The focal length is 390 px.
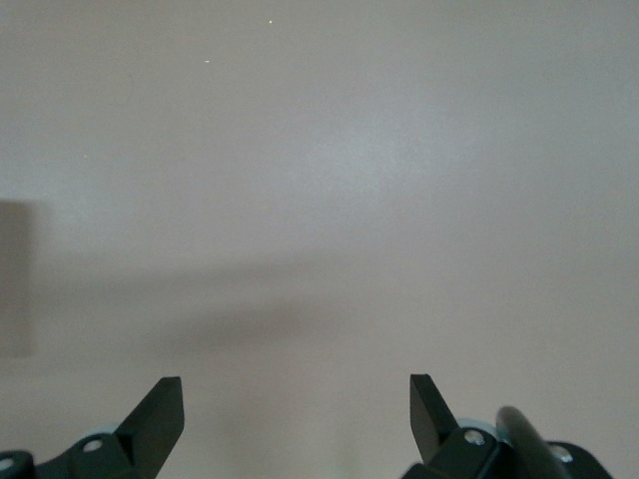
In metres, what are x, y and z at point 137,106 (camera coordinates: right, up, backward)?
(-0.288, 0.211, -0.599)

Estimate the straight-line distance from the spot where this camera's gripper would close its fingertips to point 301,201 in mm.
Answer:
467

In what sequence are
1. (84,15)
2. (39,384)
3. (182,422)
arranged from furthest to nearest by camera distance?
1. (39,384)
2. (84,15)
3. (182,422)

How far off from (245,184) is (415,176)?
0.270 meters

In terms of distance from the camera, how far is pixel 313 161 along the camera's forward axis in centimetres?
60.9

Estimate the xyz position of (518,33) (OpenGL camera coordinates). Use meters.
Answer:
(0.304, 0.322, -0.592)

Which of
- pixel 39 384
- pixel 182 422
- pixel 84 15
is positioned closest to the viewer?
pixel 182 422

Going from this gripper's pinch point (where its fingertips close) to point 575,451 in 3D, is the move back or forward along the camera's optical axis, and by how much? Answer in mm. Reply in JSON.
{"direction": "back", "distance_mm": 70}

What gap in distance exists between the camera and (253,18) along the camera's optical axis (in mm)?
588

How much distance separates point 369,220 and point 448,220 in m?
0.127

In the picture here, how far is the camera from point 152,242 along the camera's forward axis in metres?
0.618

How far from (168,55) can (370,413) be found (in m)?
0.663

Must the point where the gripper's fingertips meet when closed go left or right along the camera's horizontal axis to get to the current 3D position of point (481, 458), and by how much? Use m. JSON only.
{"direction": "right", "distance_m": 0.051}

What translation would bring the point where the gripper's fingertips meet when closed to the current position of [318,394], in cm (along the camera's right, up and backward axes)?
(0.4, -19.7, -48.0)

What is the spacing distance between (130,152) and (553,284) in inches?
28.14

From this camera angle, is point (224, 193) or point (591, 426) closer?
point (224, 193)

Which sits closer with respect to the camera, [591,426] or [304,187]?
[304,187]

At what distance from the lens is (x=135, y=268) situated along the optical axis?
24.48 inches

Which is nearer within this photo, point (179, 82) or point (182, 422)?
point (182, 422)

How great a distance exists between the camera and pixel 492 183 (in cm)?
61.4

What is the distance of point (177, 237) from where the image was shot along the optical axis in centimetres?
61.8

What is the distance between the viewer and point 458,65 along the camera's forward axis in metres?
0.596

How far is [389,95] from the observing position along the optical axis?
60.0cm

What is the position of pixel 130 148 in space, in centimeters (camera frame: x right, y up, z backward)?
(-30.2, 14.6, -60.4)

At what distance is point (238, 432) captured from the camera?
0.649m

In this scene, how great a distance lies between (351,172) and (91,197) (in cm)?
41.6

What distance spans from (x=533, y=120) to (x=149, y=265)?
2.149ft
